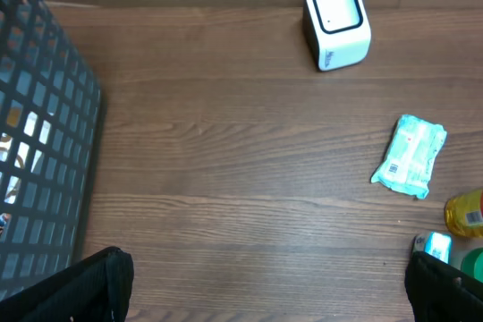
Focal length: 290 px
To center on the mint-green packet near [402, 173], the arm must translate right.
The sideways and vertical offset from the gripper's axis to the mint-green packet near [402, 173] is 20.3cm right and 13.3cm down.
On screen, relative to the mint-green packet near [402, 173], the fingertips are lower.
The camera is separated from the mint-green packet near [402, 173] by 42.9cm.
